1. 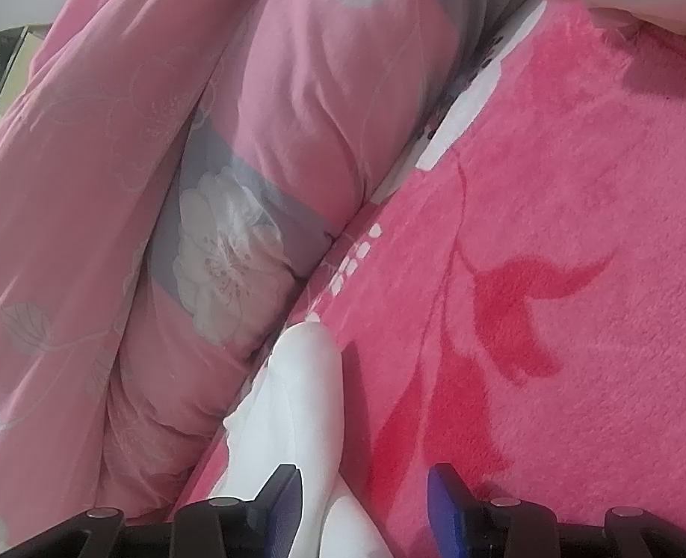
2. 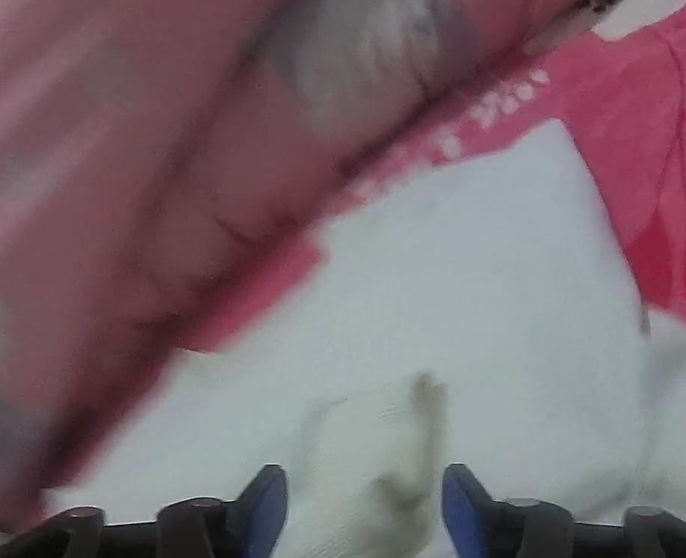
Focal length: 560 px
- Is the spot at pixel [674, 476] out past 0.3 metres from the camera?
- nope
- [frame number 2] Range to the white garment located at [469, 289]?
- Seen from the camera, the white garment located at [469, 289] lies at a depth of 0.237 metres.
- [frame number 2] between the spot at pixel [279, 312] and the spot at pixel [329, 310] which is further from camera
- Given the spot at pixel [279, 312] and the spot at pixel [329, 310], the farther one from the lens is the spot at pixel [279, 312].
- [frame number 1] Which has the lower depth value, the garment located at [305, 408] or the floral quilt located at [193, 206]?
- Of the two, the garment located at [305, 408] and the floral quilt located at [193, 206], the one nearest the camera is the garment.
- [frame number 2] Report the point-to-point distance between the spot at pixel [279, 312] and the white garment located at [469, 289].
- The distance from the spot at pixel [279, 312] to the white garment located at [469, 289] is 0.171 metres.
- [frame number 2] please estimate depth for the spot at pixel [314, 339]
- The picture puts the spot at pixel [314, 339] at a depth of 0.311 metres.
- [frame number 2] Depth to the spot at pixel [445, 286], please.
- The spot at pixel [445, 286] is at a depth of 0.250 metres.
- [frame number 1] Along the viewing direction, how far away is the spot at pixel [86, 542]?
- The camera depth at the spot at pixel [86, 542] is 0.075 metres.
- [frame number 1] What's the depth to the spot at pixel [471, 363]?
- The picture puts the spot at pixel [471, 363] at a depth of 0.196 metres.
